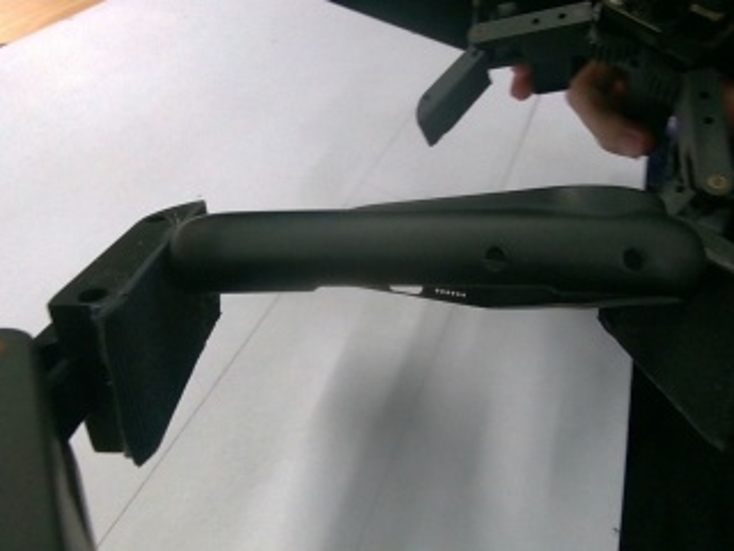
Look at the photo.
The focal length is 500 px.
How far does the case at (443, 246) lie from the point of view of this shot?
7.8 centimetres.
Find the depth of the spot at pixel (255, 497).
21.2 centimetres.
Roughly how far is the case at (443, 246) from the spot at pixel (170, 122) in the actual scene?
33.8 centimetres.
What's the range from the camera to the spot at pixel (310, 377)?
25.1 centimetres.
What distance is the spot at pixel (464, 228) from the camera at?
7.8 centimetres.
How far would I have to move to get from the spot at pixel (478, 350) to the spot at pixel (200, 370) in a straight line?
14.8 centimetres.
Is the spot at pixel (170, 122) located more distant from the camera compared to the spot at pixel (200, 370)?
Yes.
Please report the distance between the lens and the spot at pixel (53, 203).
29.6 centimetres.
